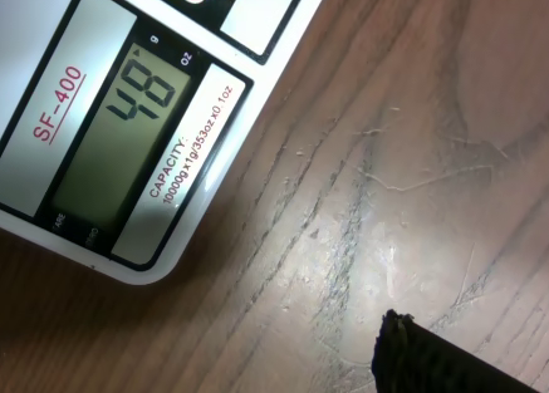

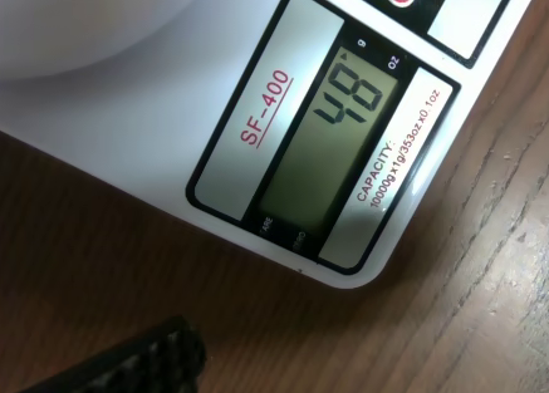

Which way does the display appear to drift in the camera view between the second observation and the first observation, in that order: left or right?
left
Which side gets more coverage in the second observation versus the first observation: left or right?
left
